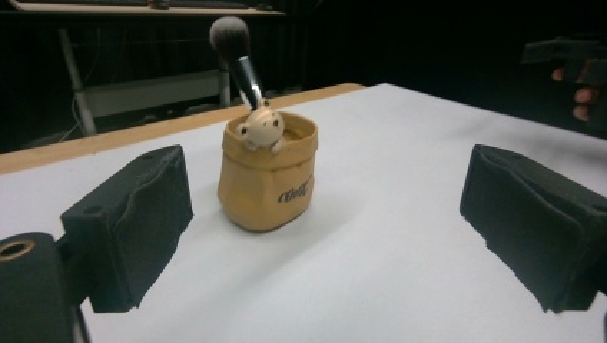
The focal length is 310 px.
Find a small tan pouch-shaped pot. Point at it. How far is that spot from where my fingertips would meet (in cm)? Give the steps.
Where the fingertips would meet: at (331, 177), depth ≈ 11.2 cm
Small tan pouch-shaped pot: at (266, 179), depth ≈ 23.0 cm
Forward = object depth − fingertip depth = 23.0 − 11.2 = 11.8 cm
Right of the fingertips ≈ -3.7 cm
Down from the fingertips ≈ 0.4 cm
Distance = √(forward² + right² + down²) = √(11.8² + (-3.7)² + 0.4²) = 12.4 cm
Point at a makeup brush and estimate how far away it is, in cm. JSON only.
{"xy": [228, 32], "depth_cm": 24.8}
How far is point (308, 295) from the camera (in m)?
0.205
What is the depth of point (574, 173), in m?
0.396
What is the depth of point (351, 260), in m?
0.235
